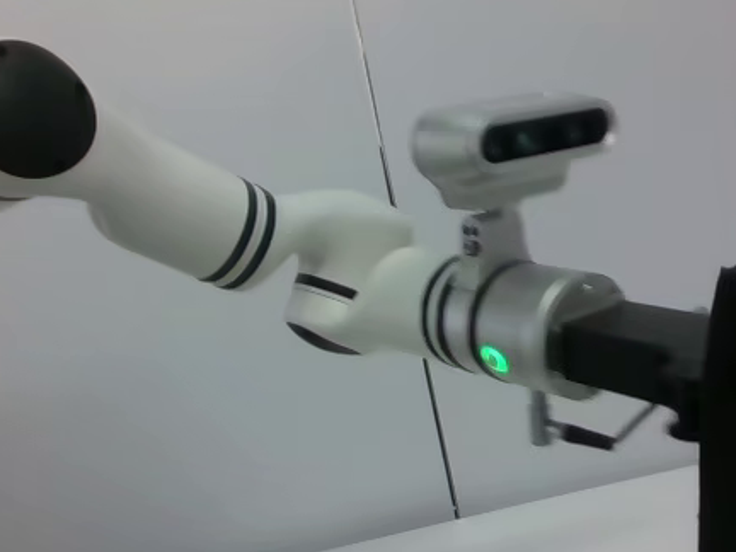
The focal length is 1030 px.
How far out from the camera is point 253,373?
33.04 inches

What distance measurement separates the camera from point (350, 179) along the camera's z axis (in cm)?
84.0

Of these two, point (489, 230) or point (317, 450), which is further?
point (317, 450)

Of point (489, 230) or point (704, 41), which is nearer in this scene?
point (489, 230)

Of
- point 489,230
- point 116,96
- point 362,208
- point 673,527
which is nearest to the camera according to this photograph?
point 489,230

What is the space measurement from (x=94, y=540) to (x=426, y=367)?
0.30m

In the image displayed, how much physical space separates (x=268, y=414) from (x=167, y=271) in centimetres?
14.1

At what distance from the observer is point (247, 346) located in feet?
2.75

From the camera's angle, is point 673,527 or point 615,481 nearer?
point 673,527

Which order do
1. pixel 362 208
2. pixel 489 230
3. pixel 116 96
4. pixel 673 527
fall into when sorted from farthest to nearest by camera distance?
pixel 116 96 → pixel 673 527 → pixel 362 208 → pixel 489 230

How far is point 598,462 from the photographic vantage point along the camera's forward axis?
86.2 centimetres

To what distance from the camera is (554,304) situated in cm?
45.8

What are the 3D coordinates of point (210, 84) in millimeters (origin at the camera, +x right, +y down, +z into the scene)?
(-124, -151, 829)

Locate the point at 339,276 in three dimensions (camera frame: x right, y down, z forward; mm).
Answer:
(-15, 0, 556)

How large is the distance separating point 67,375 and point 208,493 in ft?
0.48

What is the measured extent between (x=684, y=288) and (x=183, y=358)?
1.377 feet

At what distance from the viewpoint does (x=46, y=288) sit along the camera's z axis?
2.705 feet

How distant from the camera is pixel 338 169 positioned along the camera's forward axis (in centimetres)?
83.9

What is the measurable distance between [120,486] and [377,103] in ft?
1.22

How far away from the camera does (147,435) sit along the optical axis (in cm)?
83.3

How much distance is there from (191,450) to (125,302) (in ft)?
0.43

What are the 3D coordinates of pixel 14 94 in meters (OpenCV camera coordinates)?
(-0.144, -0.074, 0.432)

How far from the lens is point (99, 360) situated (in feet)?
2.72
